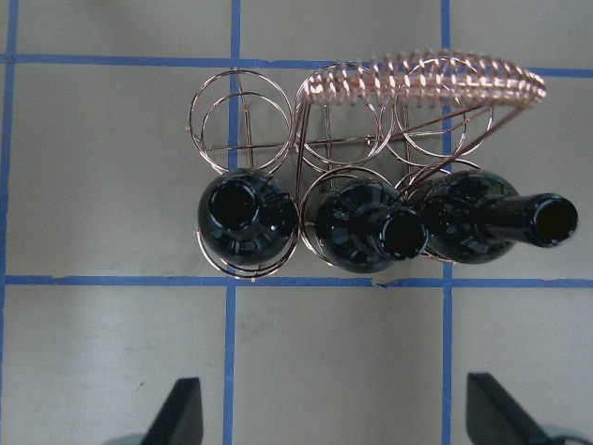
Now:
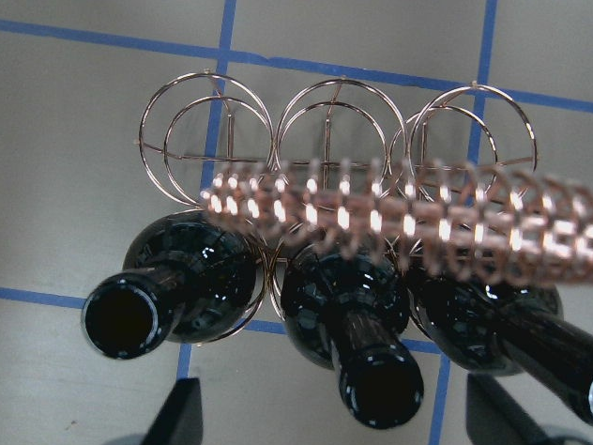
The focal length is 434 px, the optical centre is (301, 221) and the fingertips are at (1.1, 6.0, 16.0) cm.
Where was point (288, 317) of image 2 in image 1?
[324, 240]
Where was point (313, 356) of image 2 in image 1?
[348, 264]
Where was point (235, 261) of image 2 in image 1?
[280, 201]
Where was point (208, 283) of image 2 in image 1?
[266, 213]
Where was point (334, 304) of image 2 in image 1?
[357, 216]
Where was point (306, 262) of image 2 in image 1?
[330, 199]
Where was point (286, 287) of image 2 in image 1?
[318, 218]
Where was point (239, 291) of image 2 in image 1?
[285, 224]
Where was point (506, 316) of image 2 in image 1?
[479, 208]
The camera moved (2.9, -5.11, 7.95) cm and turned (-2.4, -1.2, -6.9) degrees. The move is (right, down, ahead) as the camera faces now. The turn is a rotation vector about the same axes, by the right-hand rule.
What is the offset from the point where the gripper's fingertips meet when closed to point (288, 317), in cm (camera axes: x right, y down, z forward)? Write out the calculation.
Match in image 1: (324, 240)
Lens distortion: small
With the camera's turn undone = (324, 240) rotated by (2.4, 1.2, 6.9) degrees = (332, 225)
Disparity in y = 225 - 317 = -92 px
Pixels from centre = 225 - 221 = 4 px
Depth = (focal length · move down - pixels from centre · move ahead) / disparity = (434 · (-5.11) - 4 · 7.95) / (-92) = (-2217.74 - 31.8) / (-92) = -2249.54 / (-92) = 24.5 cm
Right of the camera = (x - centre x) · depth / focal length = (288 - 301) · 24.5 / 434 = -0.7 cm
Down from the camera = (y - centre y) · depth / focal length = (317 - 221) · 24.5 / 434 = 5.4 cm
From the fingertips = (right, down, depth) - fingertips = (-0.7, 5.4, 24.5) - (1.1, 6.0, 16.0) = (-1.8, -0.6, 8.5) cm
Would the fingertips close on that exact spot? no
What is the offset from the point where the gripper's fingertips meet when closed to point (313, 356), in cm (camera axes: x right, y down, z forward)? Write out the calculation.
Match in image 1: (348, 264)
Lens distortion: small
With the camera's turn undone = (348, 264) rotated by (2.4, 1.2, 6.9) degrees = (353, 252)
Disparity in y = 252 - 356 = -104 px
Pixels from centre = 252 - 221 = 31 px
Depth = (focal length · move down - pixels from centre · move ahead) / disparity = (434 · (-5.11) - 31 · 7.95) / (-104) = (-2217.74 - 246.45) / (-104) = -2464.19 / (-104) = 23.7 cm
Right of the camera = (x - centre x) · depth / focal length = (313 - 301) · 23.7 / 434 = 0.7 cm
Down from the camera = (y - centre y) · depth / focal length = (356 - 221) · 23.7 / 434 = 7.4 cm
From the fingertips = (right, down, depth) - fingertips = (0.7, 7.4, 23.7) - (1.1, 6.0, 16.0) = (-0.4, 1.4, 7.7) cm
Would the fingertips close on that exact spot? no
